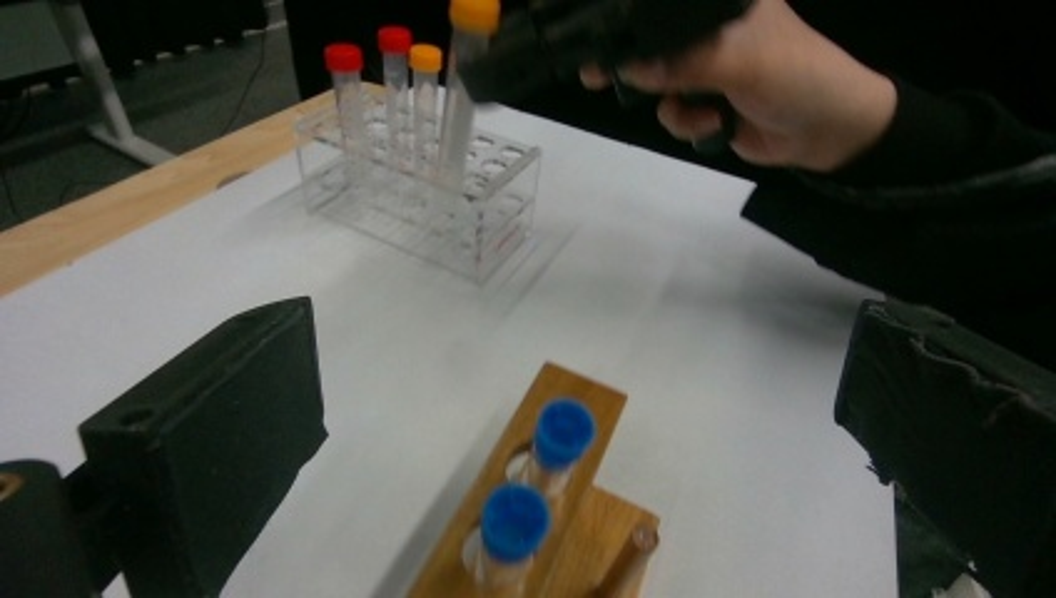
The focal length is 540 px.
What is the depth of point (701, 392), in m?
0.325
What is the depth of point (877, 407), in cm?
8.0
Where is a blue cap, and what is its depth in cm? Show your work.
Pixel: (514, 522)
Endpoints: (515, 484), (515, 561)
Apparent size = 561 - 484 = 77 px
Real size: about 1.7 cm
Distance from the camera = focal length * real size / apparent size = 540 * 1.7 / 77 = 11.9 cm
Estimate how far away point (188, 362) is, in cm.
6.8
